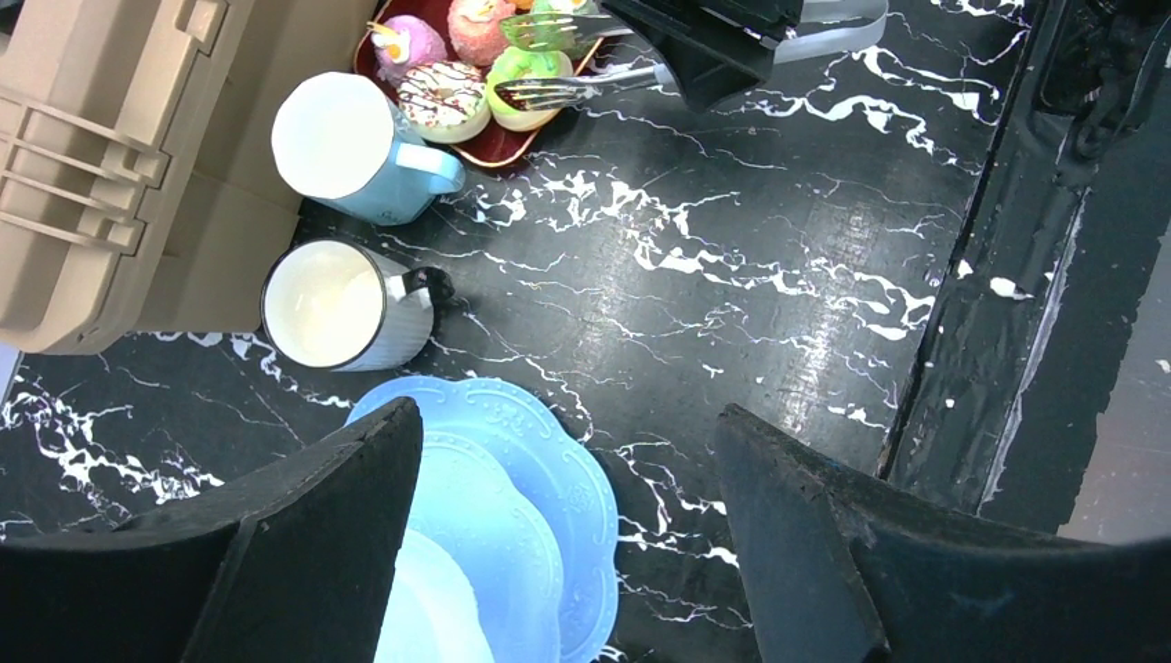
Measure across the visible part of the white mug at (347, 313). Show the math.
True span: about 8.0 cm
Endpoints: (331, 369), (366, 250)
Span in the image = sqrt((366 - 331)^2 + (369 - 250)^2) = 124 px
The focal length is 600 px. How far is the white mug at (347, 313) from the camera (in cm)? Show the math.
Distance = focal length * true span / span in the image = 600 * 8.0 / 124 = 38.7 cm
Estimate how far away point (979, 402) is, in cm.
41.9
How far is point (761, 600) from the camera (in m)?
0.112
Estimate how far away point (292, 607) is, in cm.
8.2
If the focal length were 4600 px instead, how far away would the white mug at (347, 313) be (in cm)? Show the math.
Distance = focal length * true span / span in the image = 4600 * 8.0 / 124 = 296.8 cm
